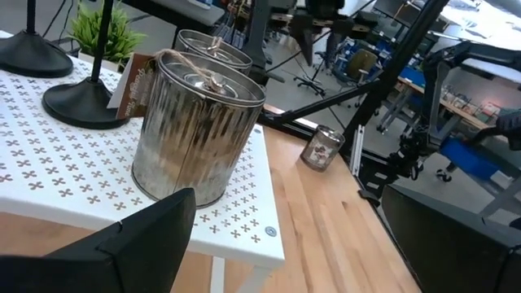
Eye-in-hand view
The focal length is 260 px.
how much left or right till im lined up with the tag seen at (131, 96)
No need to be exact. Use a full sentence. The side offset from the fingertips to the tag seen at (131, 96) works out to 4 in left.
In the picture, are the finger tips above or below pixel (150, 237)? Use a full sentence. In the picture, the finger tips are above pixel (150, 237).
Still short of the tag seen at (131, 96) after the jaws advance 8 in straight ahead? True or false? false
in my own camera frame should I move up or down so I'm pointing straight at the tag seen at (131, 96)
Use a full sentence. In the camera picture, the vertical way to aim at the tag seen at (131, 96) is up.
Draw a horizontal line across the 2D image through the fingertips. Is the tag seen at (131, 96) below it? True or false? False.
